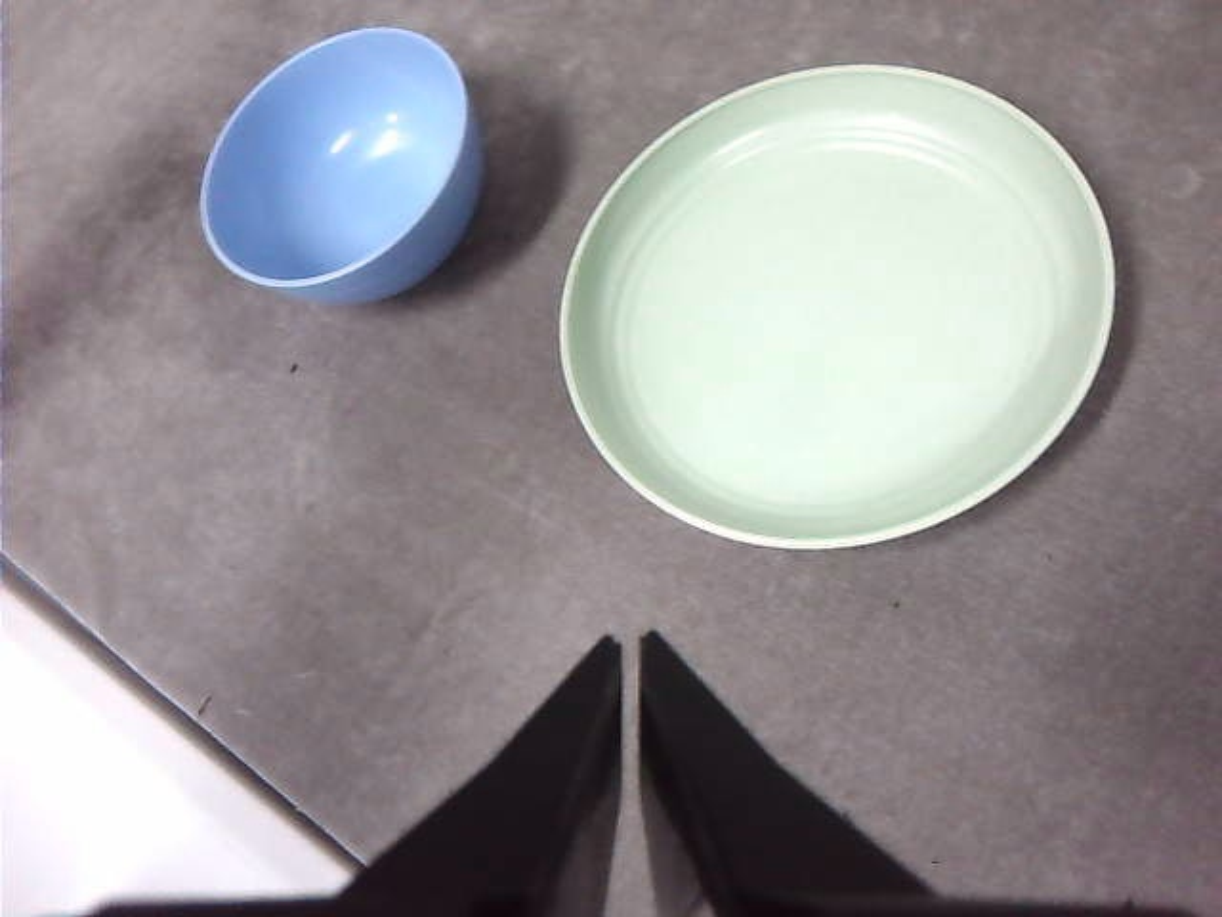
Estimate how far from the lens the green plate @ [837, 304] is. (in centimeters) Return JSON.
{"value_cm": 34.0}
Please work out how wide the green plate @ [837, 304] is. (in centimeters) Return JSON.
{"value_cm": 19.8}
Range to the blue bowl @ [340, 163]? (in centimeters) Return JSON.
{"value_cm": 43.3}
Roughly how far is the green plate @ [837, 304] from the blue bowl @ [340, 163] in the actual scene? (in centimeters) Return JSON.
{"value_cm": 25.9}
